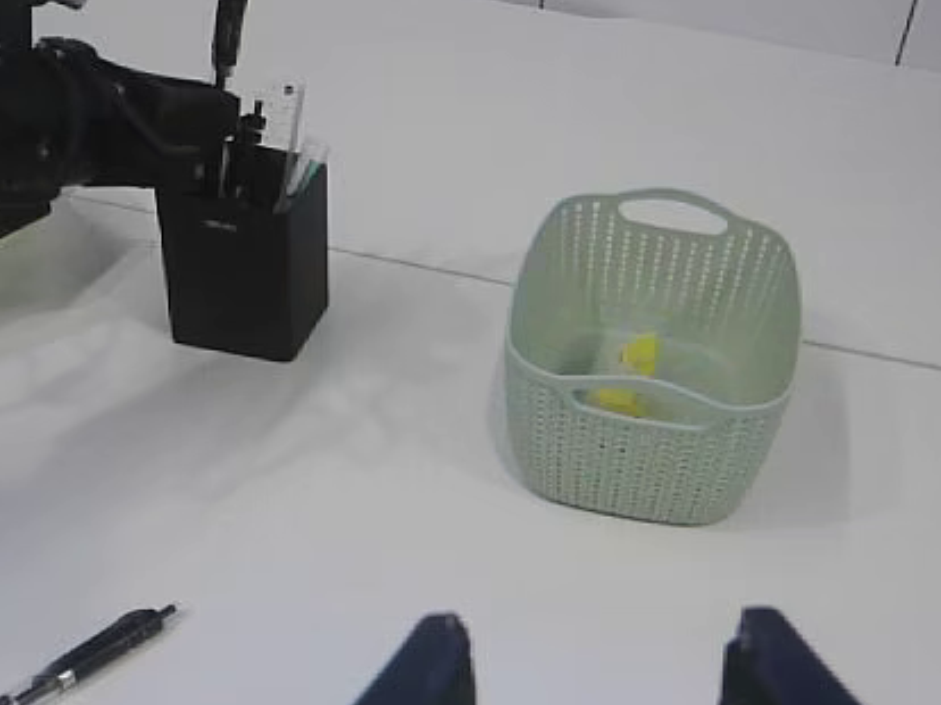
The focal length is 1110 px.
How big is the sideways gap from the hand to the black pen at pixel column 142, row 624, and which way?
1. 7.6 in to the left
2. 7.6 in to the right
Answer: 1
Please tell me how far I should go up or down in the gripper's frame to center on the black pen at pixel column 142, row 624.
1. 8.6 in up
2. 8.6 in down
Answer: 2
